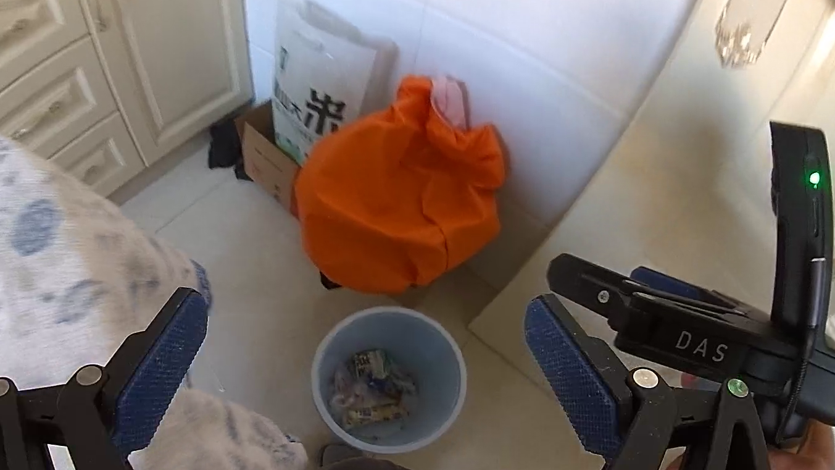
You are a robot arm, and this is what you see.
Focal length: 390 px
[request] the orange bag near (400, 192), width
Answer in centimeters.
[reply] 37.7 centimeters
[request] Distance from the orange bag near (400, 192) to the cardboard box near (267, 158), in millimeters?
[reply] 410 millimeters
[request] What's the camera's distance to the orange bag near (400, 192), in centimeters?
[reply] 63.7 centimeters
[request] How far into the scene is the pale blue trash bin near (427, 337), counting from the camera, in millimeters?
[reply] 613 millimeters
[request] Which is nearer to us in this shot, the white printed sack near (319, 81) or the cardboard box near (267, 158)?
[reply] The white printed sack
